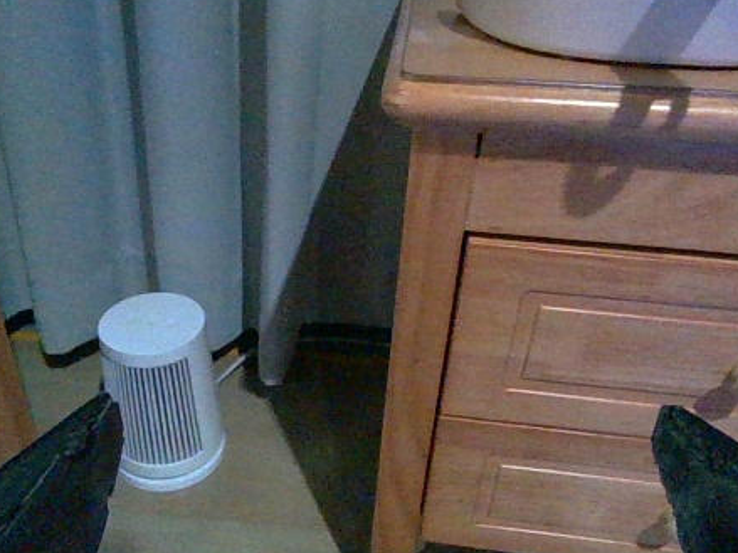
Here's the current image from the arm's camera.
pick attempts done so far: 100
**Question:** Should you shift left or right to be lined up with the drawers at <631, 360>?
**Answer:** right

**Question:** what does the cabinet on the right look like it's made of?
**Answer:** it looks like it's made of wood.

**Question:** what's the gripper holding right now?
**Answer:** nothing, it's empty

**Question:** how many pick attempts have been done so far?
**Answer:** 100 pick attempts have been done so far.

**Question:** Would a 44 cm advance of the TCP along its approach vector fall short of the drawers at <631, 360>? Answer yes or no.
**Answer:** No.

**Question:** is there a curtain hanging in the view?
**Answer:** yes, a curtain is hanging on the left side.

